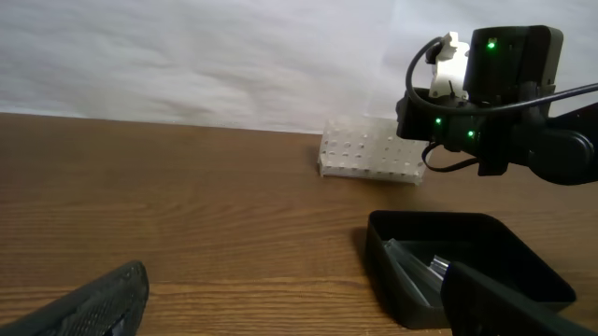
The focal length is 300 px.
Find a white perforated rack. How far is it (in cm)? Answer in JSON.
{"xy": [364, 152], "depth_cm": 48.9}
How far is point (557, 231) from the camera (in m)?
0.464
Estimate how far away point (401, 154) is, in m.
0.497
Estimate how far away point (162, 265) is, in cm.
31.1
